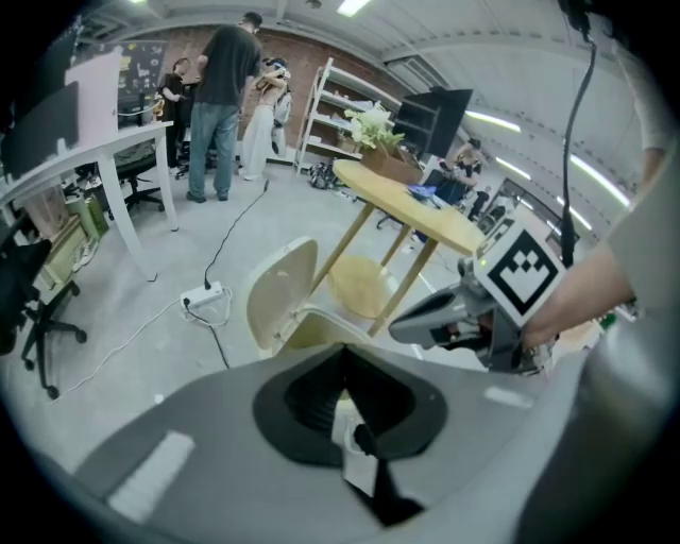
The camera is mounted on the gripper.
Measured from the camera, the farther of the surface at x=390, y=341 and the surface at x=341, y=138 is the surface at x=341, y=138.
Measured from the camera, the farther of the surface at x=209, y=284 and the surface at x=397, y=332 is the surface at x=209, y=284.
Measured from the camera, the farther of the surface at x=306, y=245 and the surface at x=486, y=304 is the surface at x=306, y=245.
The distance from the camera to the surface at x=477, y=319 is 12.0 centimeters.
